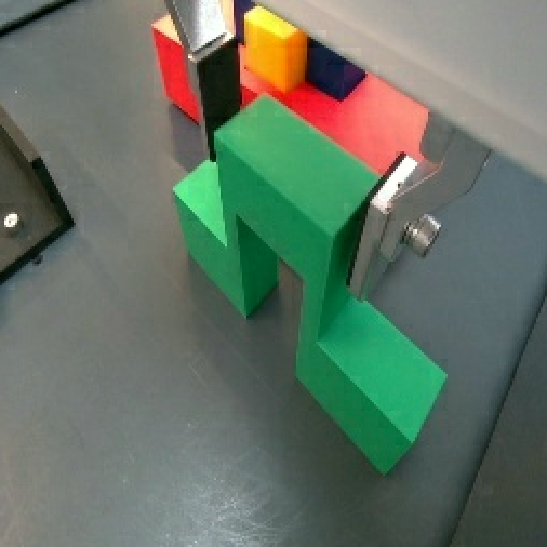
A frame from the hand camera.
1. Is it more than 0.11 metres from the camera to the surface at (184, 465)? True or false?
true
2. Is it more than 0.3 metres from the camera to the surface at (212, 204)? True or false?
false
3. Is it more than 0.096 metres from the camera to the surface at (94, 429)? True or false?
true
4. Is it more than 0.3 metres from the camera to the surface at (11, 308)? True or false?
false
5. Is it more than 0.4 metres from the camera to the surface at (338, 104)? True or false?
false
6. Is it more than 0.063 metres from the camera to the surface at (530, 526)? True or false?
true
